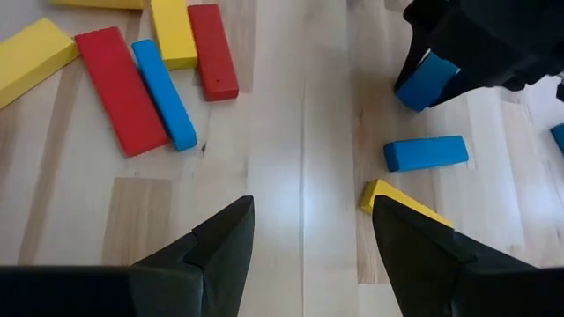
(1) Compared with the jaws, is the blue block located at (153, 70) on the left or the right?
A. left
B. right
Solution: A
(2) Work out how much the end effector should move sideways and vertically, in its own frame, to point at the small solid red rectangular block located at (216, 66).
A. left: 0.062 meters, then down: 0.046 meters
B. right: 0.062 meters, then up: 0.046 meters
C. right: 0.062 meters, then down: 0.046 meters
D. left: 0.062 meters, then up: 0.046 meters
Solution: D
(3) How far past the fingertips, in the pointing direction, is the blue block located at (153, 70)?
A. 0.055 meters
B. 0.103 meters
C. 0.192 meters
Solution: B
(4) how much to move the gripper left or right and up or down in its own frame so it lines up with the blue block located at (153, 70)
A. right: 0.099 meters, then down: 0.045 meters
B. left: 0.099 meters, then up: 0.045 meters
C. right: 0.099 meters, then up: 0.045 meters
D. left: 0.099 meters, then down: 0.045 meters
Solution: B
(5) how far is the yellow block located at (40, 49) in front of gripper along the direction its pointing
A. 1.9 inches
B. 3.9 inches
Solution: B
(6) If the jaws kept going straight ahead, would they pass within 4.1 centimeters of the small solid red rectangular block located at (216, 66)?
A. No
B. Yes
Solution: A
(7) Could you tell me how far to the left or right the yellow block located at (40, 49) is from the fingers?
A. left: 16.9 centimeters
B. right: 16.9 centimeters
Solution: A
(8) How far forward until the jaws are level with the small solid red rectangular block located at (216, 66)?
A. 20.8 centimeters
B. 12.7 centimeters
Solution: B
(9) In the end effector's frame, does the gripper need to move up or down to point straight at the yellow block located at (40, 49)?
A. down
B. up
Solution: B
